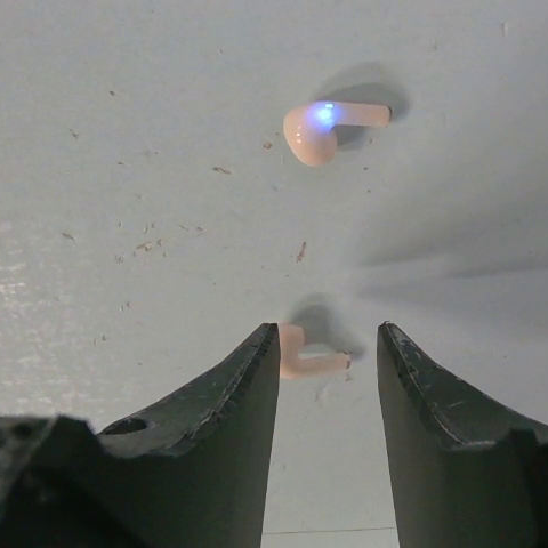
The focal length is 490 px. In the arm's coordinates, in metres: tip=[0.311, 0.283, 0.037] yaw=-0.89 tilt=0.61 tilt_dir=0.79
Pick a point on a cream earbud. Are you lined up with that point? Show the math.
Cream earbud: pixel (313, 119)
Going straight down, the gripper lands at: (332, 308)
Error right in the image ≈ -0.004 m
Error up in the image ≈ 0.063 m
Image right, in the arm's axes = (cos(yaw), sin(yaw)) = (cos(-0.89), sin(-0.89)) = (0.629, -0.777)
Image up, in the arm's axes = (-sin(yaw), cos(yaw)) = (0.777, 0.629)
Move = error right × image right + error up × image up = -0.004 × (0.629, -0.777) + 0.063 × (0.777, 0.629) = (0.046, 0.043) m
New position = tip + move = (0.311, 0.283) + (0.046, 0.043) = (0.357, 0.326) m
Distance to move = √(0.046² + 0.043²) = 0.063 m
Lined up (within 0.02 m)? 0.063 ≥ 0.02, so no
